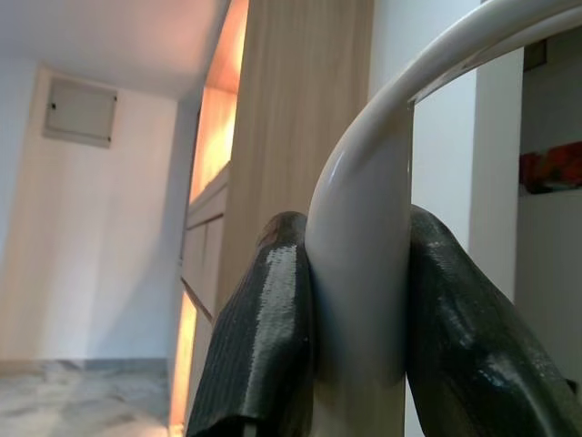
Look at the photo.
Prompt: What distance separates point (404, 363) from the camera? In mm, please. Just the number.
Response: 72

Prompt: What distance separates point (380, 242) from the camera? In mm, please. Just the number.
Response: 67

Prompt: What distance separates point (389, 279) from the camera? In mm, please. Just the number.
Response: 69

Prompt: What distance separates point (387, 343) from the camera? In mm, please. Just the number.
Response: 70

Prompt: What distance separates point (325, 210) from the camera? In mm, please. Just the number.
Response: 70

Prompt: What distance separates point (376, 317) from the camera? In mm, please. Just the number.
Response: 69

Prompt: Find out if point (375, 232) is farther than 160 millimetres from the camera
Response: nope

